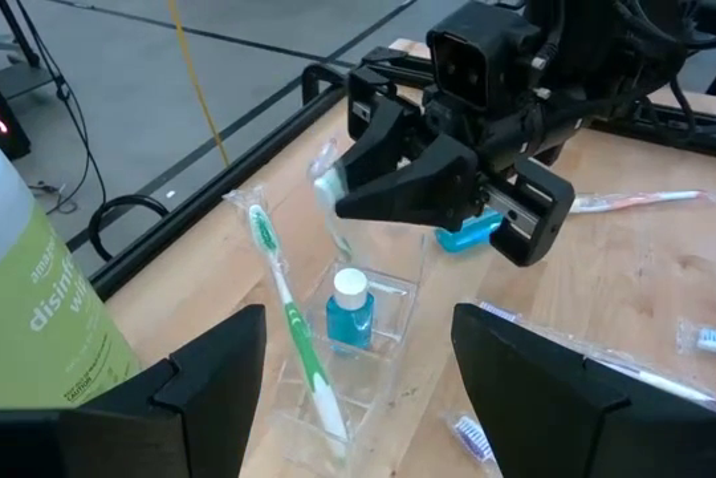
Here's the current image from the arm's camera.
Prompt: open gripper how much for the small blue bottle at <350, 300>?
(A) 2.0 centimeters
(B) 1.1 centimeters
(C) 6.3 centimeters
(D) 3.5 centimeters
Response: D

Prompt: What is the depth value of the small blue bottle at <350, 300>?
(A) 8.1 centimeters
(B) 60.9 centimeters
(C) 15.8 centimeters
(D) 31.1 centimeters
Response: D

